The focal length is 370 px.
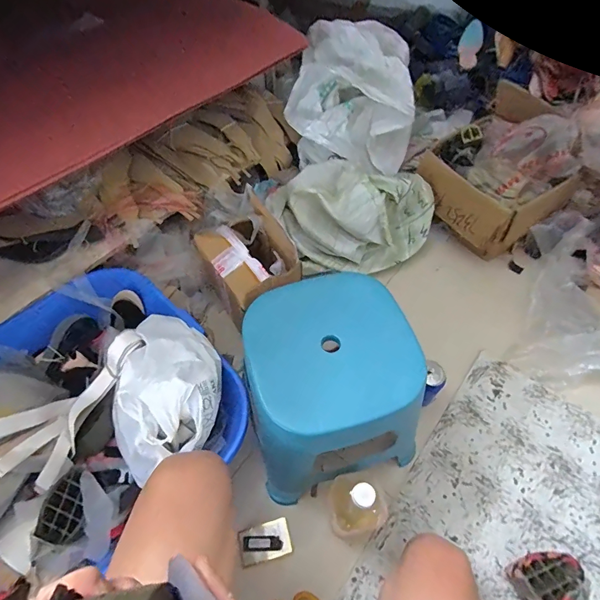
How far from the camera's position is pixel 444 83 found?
4.331ft

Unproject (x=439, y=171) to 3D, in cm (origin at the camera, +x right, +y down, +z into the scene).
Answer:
(37.3, -34.5, 100.4)

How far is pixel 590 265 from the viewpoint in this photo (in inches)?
34.64

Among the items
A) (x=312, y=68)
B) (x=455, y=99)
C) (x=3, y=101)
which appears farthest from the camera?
(x=455, y=99)

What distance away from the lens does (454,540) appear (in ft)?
2.216

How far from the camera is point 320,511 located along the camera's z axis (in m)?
0.696

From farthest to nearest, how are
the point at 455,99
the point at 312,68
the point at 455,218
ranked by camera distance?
the point at 455,99
the point at 312,68
the point at 455,218

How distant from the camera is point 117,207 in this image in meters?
0.885

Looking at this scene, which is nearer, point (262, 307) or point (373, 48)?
point (262, 307)

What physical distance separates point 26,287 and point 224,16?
862 mm

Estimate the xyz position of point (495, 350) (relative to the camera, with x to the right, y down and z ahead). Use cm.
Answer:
(45.6, 11.7, 87.2)

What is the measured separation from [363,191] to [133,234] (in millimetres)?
570

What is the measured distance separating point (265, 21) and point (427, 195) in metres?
0.680

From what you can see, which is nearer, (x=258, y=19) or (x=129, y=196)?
(x=129, y=196)

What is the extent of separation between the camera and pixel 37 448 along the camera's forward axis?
25.06 inches

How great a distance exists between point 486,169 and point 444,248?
0.770 ft

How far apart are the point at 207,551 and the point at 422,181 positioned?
3.149ft

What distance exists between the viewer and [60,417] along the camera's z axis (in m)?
0.694

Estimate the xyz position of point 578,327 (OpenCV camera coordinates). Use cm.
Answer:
(61.9, 6.1, 83.1)

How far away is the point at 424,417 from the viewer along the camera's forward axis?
80.5 centimetres

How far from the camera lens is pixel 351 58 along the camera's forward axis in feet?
4.018

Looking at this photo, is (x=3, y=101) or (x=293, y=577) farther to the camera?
(x=3, y=101)

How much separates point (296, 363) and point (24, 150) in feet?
2.745
